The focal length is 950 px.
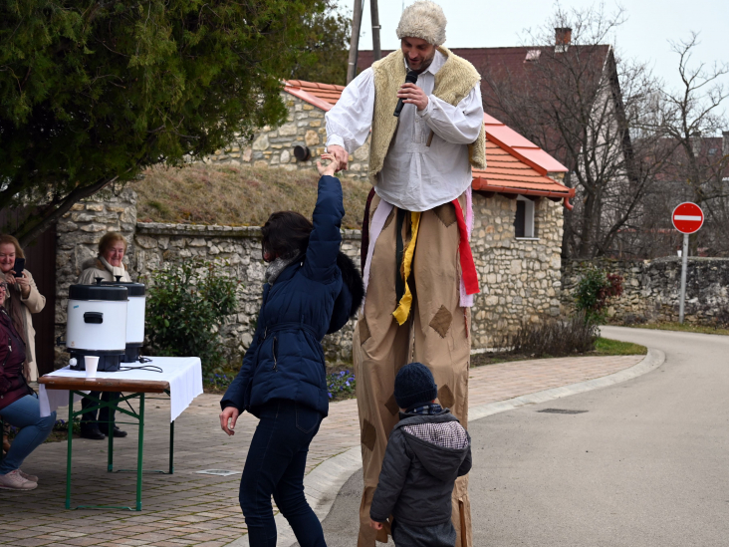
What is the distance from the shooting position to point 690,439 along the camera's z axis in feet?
27.7

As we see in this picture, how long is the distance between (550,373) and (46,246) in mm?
7352

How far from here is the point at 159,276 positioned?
12.2 metres

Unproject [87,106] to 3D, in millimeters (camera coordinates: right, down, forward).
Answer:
(-1659, -1001, 5697)

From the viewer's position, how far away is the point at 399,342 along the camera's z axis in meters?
4.26

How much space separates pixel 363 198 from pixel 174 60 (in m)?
11.0

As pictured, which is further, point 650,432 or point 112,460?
point 650,432

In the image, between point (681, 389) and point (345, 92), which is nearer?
point (345, 92)

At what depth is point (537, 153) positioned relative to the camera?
71.8ft

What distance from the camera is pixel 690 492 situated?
6300 mm

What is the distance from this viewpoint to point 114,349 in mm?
5655

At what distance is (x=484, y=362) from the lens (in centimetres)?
1596

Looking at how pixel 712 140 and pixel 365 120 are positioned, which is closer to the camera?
pixel 365 120

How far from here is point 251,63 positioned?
21.9 ft

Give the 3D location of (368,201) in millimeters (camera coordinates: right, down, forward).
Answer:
(21, -335, 4426)

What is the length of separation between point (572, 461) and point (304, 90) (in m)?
14.0

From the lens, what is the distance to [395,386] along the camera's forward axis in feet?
12.9

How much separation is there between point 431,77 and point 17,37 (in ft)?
7.20

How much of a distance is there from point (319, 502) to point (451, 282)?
2.39 meters

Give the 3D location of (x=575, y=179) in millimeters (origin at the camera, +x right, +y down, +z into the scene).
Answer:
(6791, -3019, 30483)

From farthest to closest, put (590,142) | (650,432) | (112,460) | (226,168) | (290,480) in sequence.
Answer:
1. (590,142)
2. (226,168)
3. (650,432)
4. (112,460)
5. (290,480)

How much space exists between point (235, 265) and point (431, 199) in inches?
372

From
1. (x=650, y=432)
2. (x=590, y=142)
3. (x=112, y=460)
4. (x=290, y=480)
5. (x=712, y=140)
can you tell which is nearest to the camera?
(x=290, y=480)
